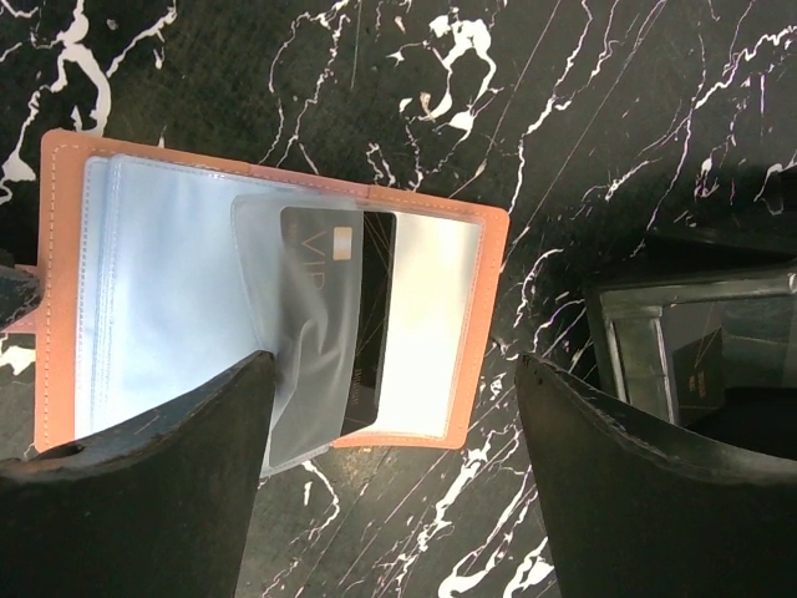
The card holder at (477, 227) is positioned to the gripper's right.
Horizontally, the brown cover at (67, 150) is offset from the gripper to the left.
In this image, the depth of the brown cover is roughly 14.2 cm.
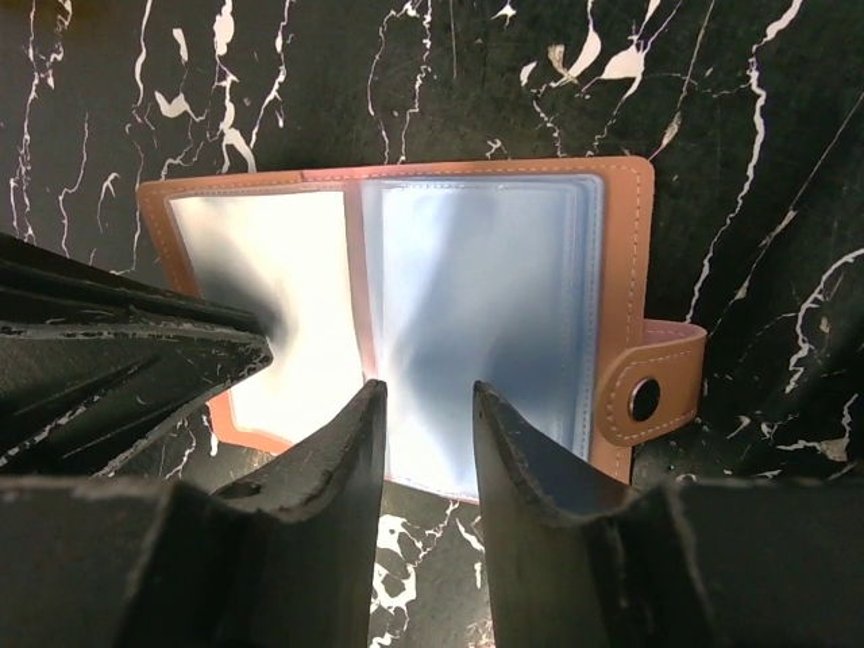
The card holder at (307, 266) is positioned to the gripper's left.
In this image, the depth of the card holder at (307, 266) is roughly 16.8 cm.
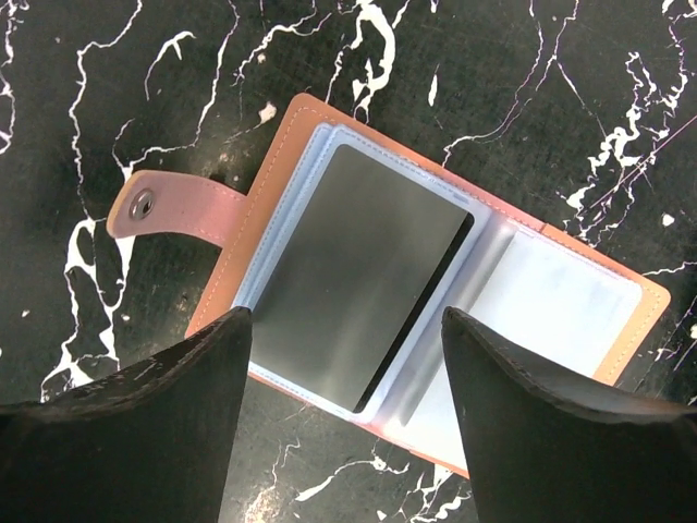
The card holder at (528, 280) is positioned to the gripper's right.
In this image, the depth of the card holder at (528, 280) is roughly 15.5 cm.
